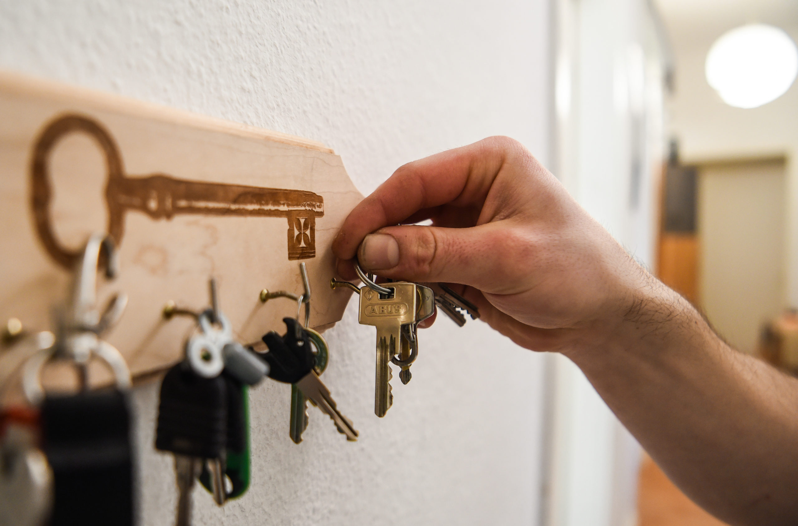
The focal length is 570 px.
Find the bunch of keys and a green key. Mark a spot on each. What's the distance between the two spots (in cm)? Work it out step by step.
Bunch of keys: at (301, 364), depth ≈ 27.1 cm
Green key: at (234, 444), depth ≈ 21.3 cm
Difference in the image plane ≈ 2.4 cm
Depth difference = 27.1 - 21.3 = 5.8 cm
Straight-line distance = sqrt(difference in the image plane^2 + depth difference^2) = sqrt(2.4^2 + 5.8^2) = 6.3 cm
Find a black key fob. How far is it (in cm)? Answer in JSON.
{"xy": [289, 353], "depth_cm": 27.1}
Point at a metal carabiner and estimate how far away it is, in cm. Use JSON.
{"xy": [83, 324], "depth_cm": 18.6}
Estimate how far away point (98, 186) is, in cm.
21.2
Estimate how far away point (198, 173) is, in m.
0.24
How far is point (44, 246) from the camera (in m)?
0.20
